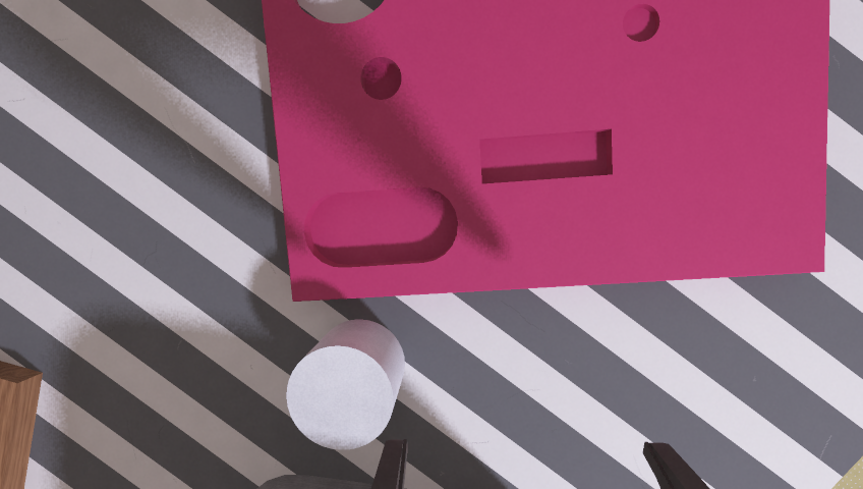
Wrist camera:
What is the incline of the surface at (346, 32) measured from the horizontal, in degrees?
0
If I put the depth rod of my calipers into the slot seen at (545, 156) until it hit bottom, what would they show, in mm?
7
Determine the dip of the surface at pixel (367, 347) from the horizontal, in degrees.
90
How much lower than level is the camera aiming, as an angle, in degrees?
83
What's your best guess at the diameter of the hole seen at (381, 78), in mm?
16
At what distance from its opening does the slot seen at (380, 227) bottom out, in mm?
8
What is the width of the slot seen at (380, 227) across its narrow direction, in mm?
31
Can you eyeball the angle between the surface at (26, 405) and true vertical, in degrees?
0
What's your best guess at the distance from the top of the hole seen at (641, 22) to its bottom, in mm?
4
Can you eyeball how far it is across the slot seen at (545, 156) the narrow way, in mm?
18
